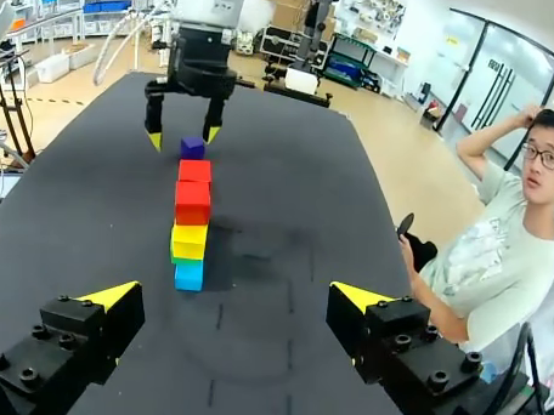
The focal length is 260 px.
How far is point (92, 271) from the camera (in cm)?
26.2
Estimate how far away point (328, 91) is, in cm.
285.0
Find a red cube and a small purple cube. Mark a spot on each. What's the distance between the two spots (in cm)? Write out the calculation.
Red cube: pixel (192, 195), depth ≈ 22.2 cm
Small purple cube: pixel (192, 145), depth ≈ 41.6 cm
Gap across the image ≈ 9.5 cm
Depth gap = 41.6 - 22.2 = 19.4 cm
Total distance = √(gap across the image² + depth gap²) = √(9.5² + 19.4²) = 21.6 cm
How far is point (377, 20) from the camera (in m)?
2.702
